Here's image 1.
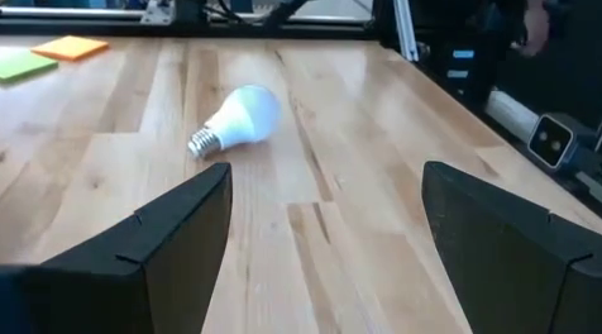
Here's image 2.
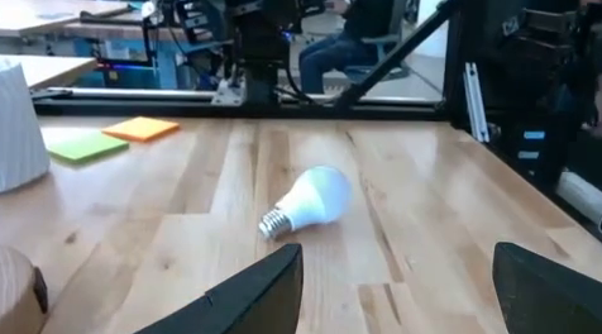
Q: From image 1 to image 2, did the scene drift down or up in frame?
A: Down
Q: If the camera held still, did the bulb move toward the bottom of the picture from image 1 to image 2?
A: Yes
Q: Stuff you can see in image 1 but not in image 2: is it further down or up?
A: Down
